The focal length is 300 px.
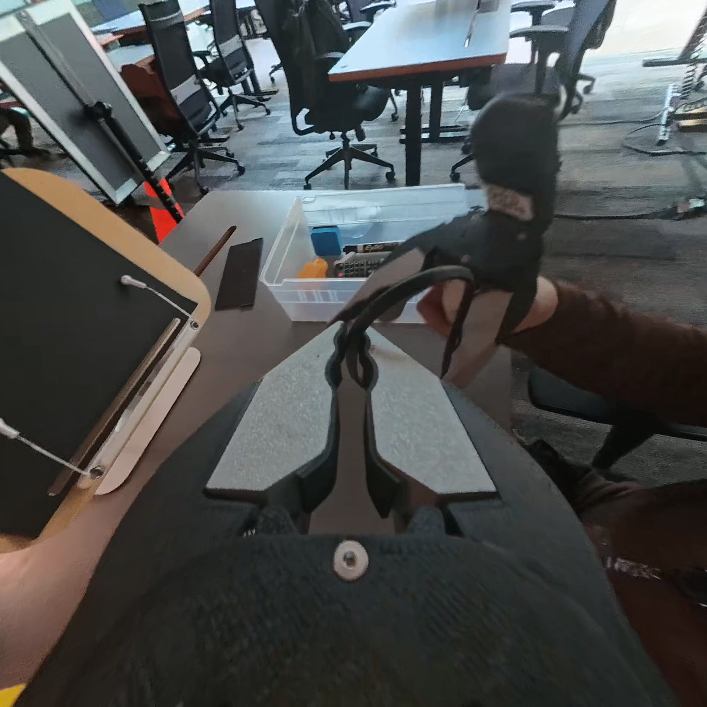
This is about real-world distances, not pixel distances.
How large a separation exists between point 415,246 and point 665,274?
180.3 cm

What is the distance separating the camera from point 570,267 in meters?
1.473

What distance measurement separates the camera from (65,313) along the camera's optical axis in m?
0.312

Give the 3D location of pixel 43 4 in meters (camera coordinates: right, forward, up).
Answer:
(-0.599, 0.573, 0.675)

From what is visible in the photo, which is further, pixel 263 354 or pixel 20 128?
pixel 20 128

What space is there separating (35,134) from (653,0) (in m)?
8.019

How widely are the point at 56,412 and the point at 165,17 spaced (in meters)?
2.793

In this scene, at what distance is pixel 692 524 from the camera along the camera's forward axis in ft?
0.975

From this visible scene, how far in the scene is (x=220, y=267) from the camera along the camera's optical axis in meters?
0.610

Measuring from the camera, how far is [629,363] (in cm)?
31.0

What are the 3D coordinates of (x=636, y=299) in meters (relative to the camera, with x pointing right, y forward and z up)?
(1.256, 1.318, 0.241)

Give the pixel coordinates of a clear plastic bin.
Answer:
[291,260]

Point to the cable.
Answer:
(401, 291)

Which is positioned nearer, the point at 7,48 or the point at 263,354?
the point at 263,354

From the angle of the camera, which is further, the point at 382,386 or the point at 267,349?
the point at 267,349

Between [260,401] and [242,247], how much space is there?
631mm

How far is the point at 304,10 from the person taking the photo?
150.1cm

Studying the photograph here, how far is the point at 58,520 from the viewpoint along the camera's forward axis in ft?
0.919

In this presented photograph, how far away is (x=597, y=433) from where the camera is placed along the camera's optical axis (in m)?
1.037
